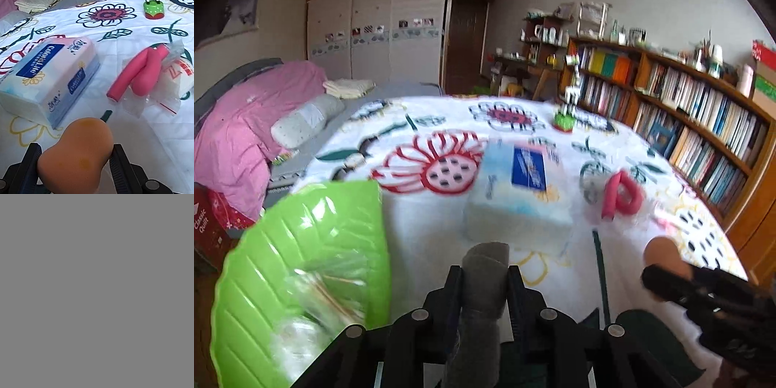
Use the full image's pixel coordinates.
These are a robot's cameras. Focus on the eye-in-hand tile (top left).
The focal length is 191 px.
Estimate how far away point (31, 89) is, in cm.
19.7
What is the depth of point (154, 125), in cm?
18.0
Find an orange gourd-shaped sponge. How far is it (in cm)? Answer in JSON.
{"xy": [77, 158], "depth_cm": 9.6}
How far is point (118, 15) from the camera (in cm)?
40.7
